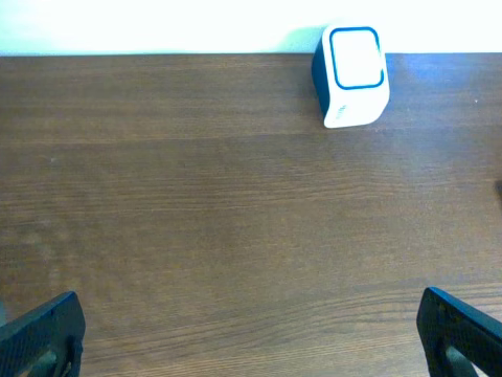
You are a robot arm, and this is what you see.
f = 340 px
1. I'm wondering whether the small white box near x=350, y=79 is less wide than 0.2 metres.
yep
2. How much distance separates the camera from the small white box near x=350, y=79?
Estimated at 46 centimetres.
